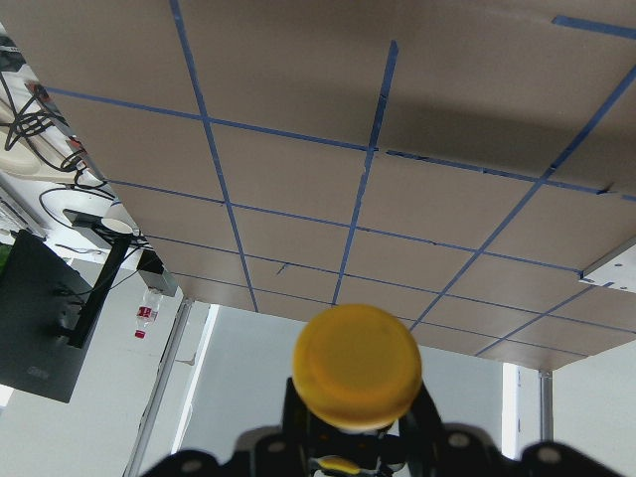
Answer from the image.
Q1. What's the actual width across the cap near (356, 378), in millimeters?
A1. 38 mm.

